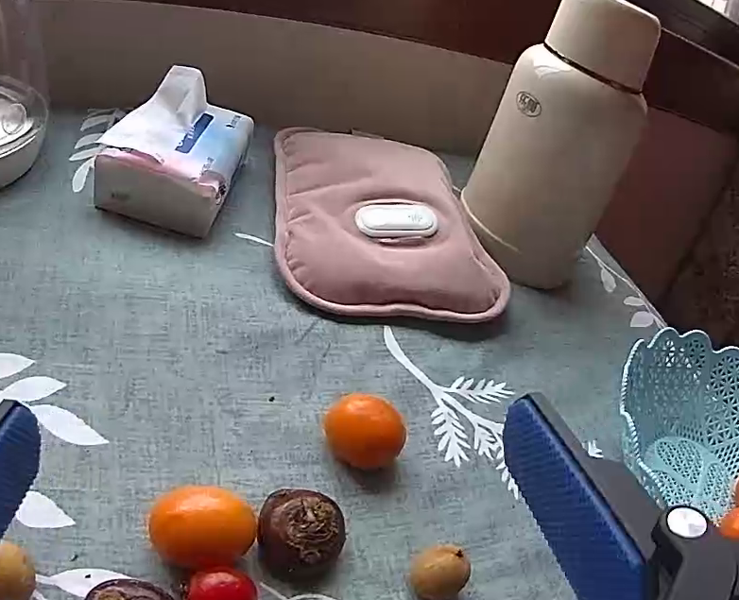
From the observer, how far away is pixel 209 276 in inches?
14.52

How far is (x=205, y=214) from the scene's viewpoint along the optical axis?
1.290 feet

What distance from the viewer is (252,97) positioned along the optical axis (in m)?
0.585

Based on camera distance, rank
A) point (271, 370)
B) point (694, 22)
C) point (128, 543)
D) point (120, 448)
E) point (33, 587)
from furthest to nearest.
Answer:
point (694, 22) > point (271, 370) > point (120, 448) > point (128, 543) > point (33, 587)

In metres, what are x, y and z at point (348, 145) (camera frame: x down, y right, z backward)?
(-0.134, -0.017, -0.498)

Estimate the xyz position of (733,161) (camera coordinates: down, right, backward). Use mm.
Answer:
(-227, 684, -900)

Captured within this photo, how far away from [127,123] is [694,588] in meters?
0.441

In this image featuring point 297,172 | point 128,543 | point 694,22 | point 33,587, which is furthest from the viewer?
point 694,22

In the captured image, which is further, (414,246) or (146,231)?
(414,246)

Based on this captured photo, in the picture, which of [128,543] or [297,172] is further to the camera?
[297,172]

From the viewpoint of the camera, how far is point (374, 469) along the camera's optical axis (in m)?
0.303

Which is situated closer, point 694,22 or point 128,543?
point 128,543

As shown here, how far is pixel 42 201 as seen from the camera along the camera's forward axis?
0.376 meters

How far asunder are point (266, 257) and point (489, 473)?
0.214 meters

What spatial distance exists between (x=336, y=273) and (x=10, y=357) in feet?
0.697

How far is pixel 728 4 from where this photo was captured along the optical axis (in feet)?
2.743

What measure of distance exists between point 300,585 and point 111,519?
3.56 inches

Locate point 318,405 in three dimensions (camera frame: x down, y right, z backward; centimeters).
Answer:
(6.0, -2.7, -32.5)

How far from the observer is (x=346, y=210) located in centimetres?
43.3

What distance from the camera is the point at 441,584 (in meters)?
0.244

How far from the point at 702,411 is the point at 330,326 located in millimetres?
300

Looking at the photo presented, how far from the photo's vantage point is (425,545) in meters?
0.276

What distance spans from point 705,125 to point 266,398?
34.15 inches
